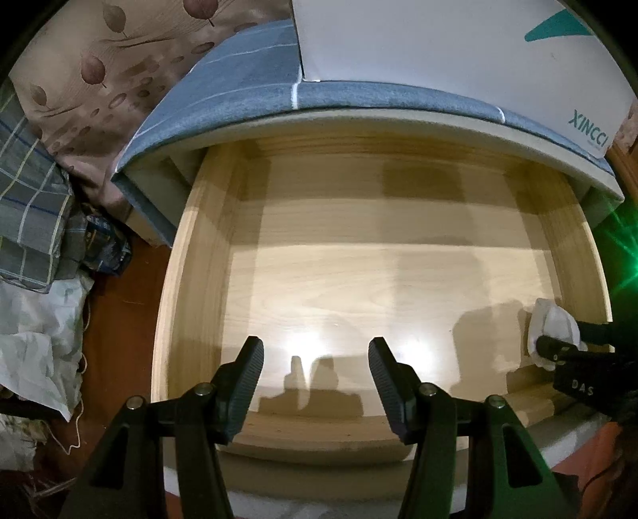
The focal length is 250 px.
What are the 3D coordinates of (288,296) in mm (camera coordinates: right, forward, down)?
(-24, 219, 20)

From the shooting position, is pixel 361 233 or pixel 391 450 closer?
pixel 391 450

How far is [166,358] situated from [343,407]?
142 millimetres

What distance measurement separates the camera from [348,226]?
23.9cm

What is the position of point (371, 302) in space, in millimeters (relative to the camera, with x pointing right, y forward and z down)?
(50, 211, 25)

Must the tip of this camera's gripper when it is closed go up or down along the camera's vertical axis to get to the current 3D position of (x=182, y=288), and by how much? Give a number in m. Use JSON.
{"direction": "up", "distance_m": 0.024}

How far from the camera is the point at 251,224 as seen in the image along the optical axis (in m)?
0.25

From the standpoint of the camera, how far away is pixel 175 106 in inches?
5.17

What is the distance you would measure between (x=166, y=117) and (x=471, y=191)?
32.1 centimetres

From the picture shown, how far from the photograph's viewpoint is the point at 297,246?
0.24 m

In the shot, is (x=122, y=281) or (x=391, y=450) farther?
(x=122, y=281)

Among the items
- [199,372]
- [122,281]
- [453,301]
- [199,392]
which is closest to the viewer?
[199,392]

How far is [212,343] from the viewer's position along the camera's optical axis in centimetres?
19.5

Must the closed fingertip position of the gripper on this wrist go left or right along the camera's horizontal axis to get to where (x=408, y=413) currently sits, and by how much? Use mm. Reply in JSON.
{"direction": "right", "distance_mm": 31}

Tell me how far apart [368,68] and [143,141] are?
148mm

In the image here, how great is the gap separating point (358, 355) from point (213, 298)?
0.13m

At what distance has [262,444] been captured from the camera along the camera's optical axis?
11.0cm

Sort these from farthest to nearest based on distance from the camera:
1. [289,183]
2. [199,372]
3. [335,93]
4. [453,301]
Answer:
[289,183]
[453,301]
[199,372]
[335,93]

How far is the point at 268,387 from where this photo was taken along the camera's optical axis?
192mm

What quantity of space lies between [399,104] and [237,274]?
199mm

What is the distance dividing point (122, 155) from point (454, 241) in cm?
30.4

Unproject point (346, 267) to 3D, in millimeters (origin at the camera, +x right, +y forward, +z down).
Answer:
(29, 224, -6)

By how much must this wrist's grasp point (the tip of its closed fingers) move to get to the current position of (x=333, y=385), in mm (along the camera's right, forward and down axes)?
(16, 59, 57)

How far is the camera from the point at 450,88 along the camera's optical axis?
0.343 ft

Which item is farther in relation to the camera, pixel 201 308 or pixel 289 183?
pixel 289 183

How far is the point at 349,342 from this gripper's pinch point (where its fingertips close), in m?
0.08

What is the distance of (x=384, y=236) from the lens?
0.23 meters
